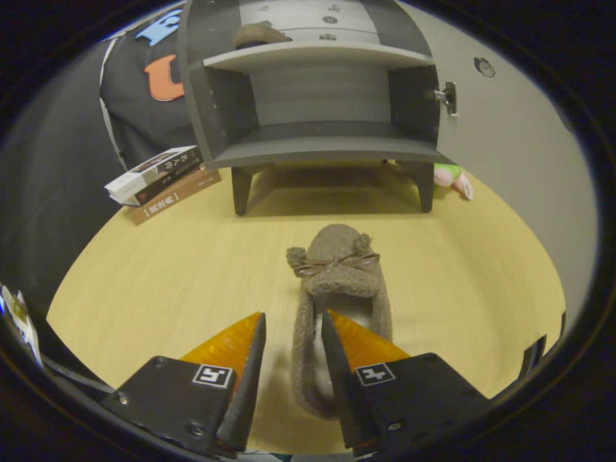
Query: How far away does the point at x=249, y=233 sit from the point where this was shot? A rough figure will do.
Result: The point at x=249, y=233 sits 33 centimetres from the camera.
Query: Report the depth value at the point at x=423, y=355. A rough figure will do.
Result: In camera coordinates, the point at x=423, y=355 has a depth of 7 centimetres.
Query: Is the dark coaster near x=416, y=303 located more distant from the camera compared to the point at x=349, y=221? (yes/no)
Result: I'd need a view that shows the dark coaster, and this one doesn't.
